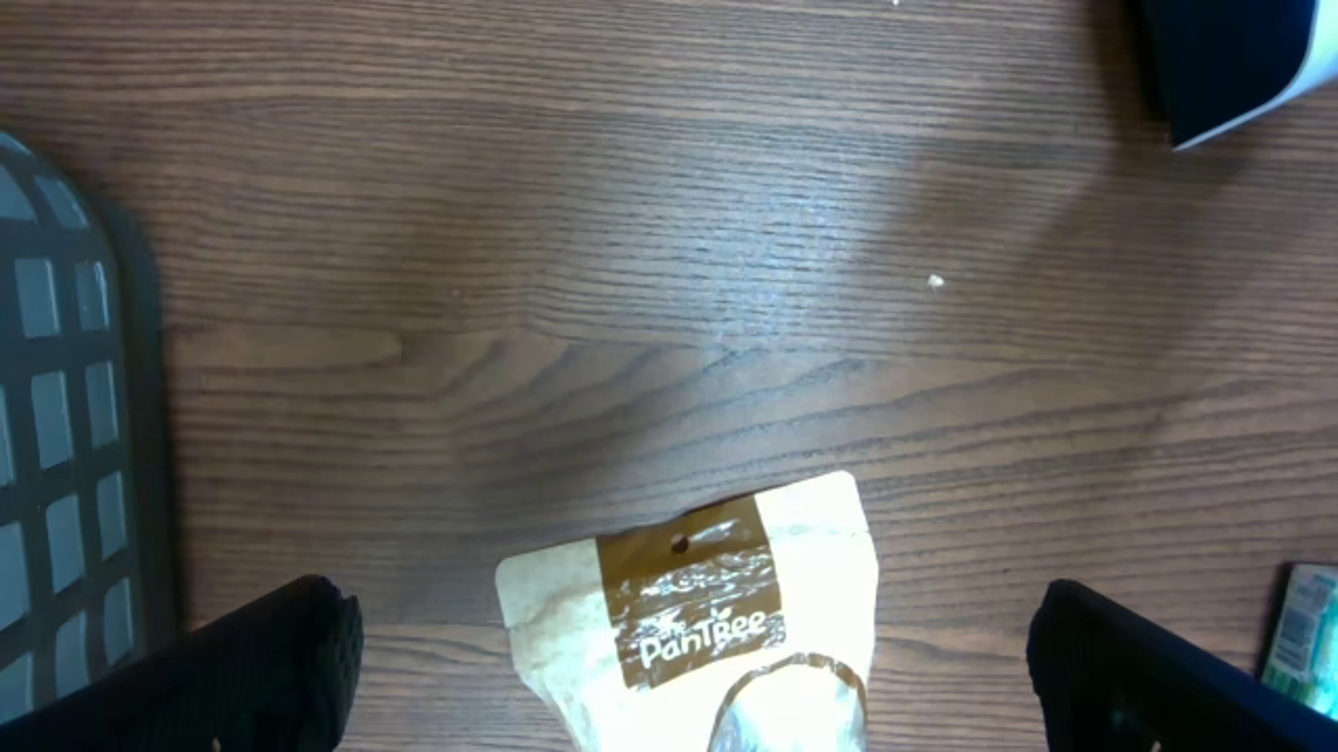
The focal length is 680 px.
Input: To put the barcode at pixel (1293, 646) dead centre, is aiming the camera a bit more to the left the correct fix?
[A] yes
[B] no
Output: [B] no
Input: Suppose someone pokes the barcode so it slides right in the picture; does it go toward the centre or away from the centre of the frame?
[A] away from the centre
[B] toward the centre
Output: [A] away from the centre
